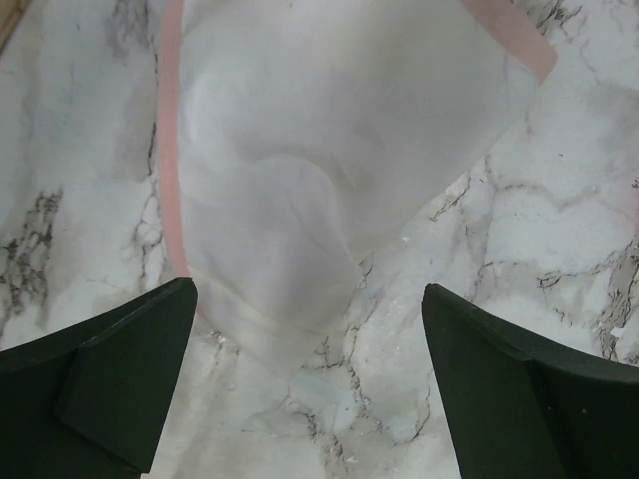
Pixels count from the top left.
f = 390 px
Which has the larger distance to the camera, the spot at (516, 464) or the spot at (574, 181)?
The spot at (574, 181)
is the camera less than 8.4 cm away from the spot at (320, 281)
No
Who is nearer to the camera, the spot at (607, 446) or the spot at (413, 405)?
The spot at (607, 446)
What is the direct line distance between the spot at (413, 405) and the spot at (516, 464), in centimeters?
14.8 cm
